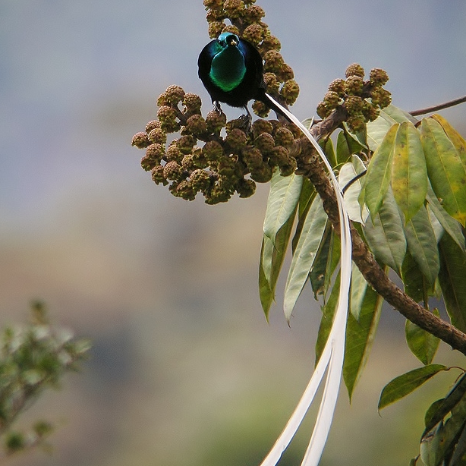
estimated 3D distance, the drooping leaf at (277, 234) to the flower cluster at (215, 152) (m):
0.4
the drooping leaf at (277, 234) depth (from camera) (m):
1.8
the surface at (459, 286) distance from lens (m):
1.8
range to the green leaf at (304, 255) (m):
1.7
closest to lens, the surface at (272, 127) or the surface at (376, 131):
surface at (272, 127)
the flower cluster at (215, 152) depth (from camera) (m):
1.4
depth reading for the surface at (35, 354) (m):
1.7
